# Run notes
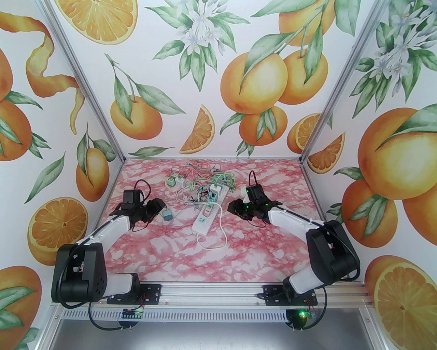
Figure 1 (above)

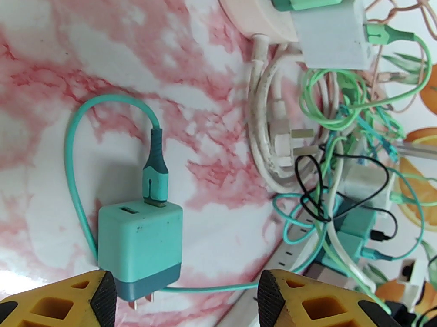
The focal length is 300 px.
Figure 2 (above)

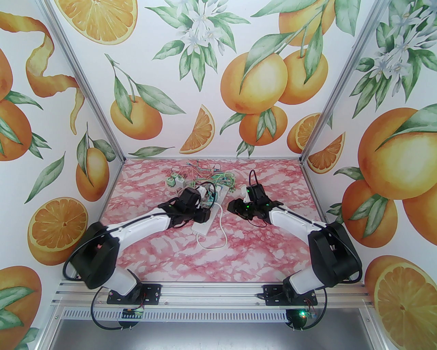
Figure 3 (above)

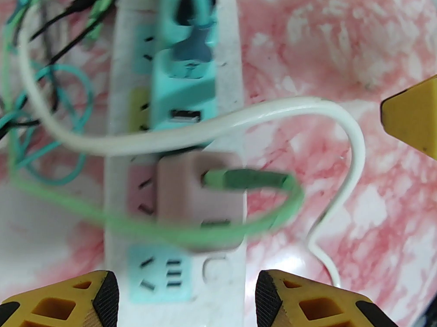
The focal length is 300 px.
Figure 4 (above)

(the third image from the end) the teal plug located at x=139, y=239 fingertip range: 3.9 centimetres
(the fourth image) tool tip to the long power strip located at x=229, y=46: 13.7 centimetres
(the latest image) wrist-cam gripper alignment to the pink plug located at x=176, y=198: 0.3 centimetres right, then 0.9 centimetres up
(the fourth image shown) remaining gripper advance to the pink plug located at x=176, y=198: 3.1 centimetres
